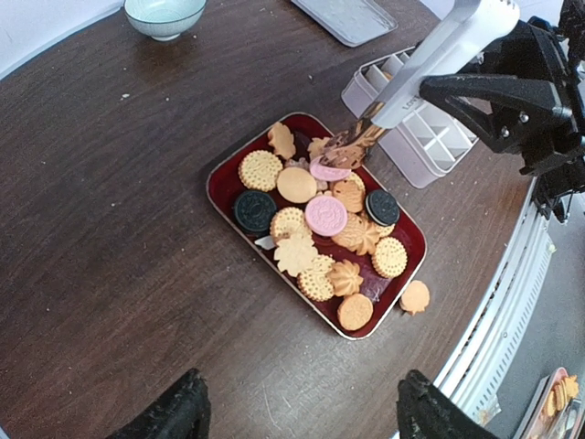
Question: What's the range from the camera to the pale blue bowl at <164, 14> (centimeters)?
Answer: Maybe 33.3 centimeters.

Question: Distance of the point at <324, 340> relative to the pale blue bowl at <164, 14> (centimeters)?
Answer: Around 47.4 centimeters, point to point.

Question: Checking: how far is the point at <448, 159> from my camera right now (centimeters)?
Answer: Depth: 37.4 centimeters.

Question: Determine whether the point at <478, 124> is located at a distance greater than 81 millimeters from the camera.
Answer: yes

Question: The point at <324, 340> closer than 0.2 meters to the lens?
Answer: no

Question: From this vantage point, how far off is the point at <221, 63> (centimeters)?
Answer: 36.6 centimeters or so.

